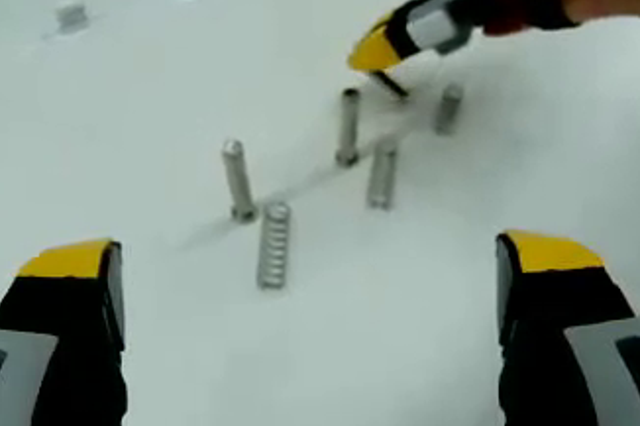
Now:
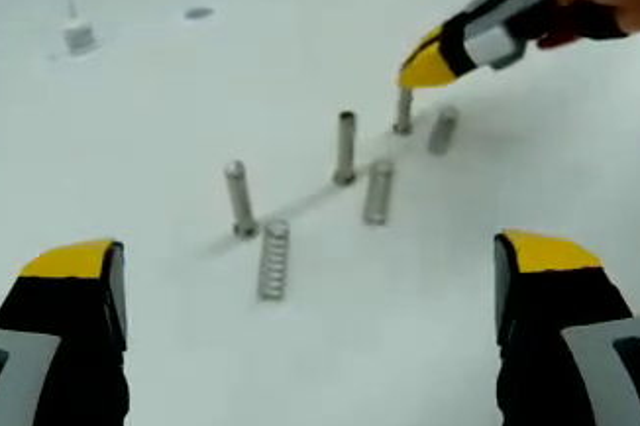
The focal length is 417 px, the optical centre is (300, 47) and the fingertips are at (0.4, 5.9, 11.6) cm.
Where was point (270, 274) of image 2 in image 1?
[271, 261]
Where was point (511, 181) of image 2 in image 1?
[515, 164]
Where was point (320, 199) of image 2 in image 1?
[322, 180]
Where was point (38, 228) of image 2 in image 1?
[31, 215]
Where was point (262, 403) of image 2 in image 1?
[263, 398]
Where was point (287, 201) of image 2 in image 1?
[287, 182]
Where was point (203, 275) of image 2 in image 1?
[201, 262]
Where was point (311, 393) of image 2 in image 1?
[314, 387]
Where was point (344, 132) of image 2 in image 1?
[347, 110]
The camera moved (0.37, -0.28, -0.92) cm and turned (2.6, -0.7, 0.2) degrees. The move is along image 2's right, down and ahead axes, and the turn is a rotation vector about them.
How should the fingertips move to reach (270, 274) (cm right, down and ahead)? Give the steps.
Match in image 1: (271, 261)
Lens distortion: too large to triangulate
Estimated depth: about 21.8 cm
Right of the camera: about -1.8 cm
Down from the camera: about 13.3 cm
Offset = (right, down, depth) - fingertips = (-1.8, 13.3, 21.8) - (0.4, 5.9, 11.6) = (-2.2, 7.4, 10.2) cm
Is that point where the fingertips would close? no
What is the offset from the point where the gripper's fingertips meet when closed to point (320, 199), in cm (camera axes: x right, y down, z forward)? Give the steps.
Match in image 1: (322, 180)
Lens distortion: small
Without the rotation = (322, 180) rotated by (-2.6, 0.7, -0.2) degrees = (328, 201)
Disparity in x = 328 - 320 = 8 px, too small to triangulate
Estimated depth: about 27.8 cm
Right of the camera: about 1.4 cm
Down from the camera: about 10.6 cm
Offset = (right, down, depth) - fingertips = (1.4, 10.6, 27.8) - (0.4, 5.9, 11.6) = (1.0, 4.7, 16.2) cm
Is that point where the fingertips would close? no
